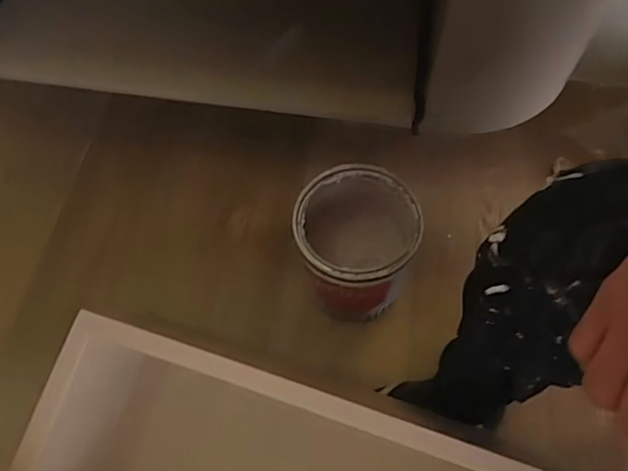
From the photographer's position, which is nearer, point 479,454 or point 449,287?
point 479,454

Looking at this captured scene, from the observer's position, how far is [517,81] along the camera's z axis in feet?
2.092

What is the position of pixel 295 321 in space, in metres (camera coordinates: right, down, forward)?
(-0.028, 0.137, 0.861)

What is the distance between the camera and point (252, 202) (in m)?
0.885

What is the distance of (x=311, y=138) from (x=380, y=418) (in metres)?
0.438

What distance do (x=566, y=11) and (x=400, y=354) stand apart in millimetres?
546

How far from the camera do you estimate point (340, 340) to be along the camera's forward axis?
85.5cm

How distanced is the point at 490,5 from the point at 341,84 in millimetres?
273

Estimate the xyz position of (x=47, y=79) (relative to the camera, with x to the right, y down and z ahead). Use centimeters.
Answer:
(-38.8, -23.0, 75.6)

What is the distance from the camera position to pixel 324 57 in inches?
28.42

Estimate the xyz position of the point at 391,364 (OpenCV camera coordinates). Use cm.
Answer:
(12.5, 20.1, 83.2)

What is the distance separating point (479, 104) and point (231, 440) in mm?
541

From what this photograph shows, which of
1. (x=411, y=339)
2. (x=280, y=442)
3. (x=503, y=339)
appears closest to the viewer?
(x=503, y=339)

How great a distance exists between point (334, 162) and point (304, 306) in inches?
9.60

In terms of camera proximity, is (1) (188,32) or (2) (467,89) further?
(1) (188,32)

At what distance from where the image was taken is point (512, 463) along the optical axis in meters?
0.485

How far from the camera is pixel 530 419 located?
63.1 cm

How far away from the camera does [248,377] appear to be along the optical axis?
20.62 inches

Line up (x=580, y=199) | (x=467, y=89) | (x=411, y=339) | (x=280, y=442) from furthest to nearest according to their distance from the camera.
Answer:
(x=411, y=339) → (x=280, y=442) → (x=467, y=89) → (x=580, y=199)

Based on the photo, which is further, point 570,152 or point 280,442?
point 570,152

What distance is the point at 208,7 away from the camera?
72.2 centimetres

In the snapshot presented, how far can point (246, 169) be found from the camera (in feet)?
2.773

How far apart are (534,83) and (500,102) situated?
50 mm
